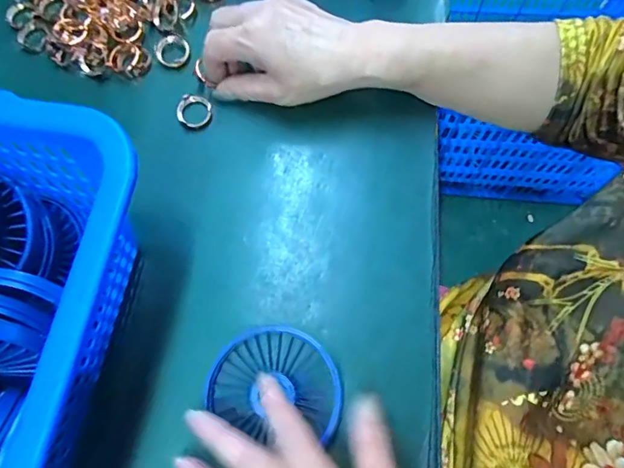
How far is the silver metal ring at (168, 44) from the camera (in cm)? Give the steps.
Edges: (154, 51), (190, 51)
Physical size ≈ 3.1 cm
Apparent size = 190 - 154 = 36 px
Focal length ≈ 450 px
Distance from the camera = focal length × physical size / apparent size = 450 × 3.1 / 36 = 38.8 cm
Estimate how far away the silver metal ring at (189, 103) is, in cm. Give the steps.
Edges: (194, 94), (194, 130)
Physical size ≈ 2.9 cm
Apparent size = 130 - 94 = 36 px
Distance from the camera = focal length × physical size / apparent size = 450 × 2.9 / 36 = 36.2 cm
